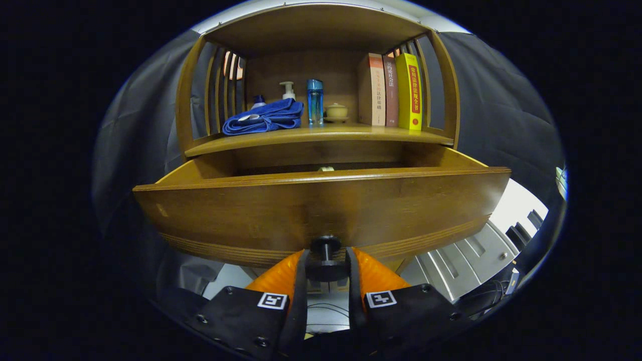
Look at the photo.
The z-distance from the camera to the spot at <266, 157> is 0.41 m.
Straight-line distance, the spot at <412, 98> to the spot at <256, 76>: 0.54 m.
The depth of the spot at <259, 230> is 0.13 m.
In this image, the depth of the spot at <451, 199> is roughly 0.13 m.
